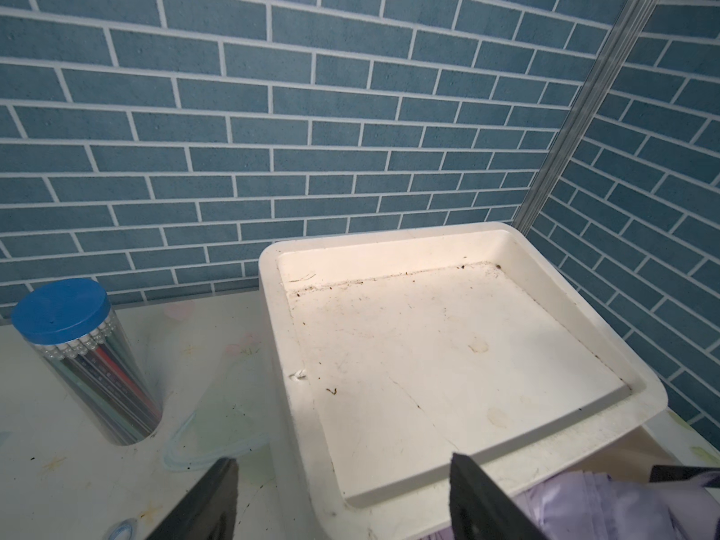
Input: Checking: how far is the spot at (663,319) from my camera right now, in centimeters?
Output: 58.7 cm
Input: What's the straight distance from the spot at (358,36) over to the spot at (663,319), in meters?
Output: 0.697 m
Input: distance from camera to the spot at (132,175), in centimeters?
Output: 42.9 cm
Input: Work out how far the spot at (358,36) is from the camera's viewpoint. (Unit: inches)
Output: 17.4 in
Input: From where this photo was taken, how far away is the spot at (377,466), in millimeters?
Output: 160 mm
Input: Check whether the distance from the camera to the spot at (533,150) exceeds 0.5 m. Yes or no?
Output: yes
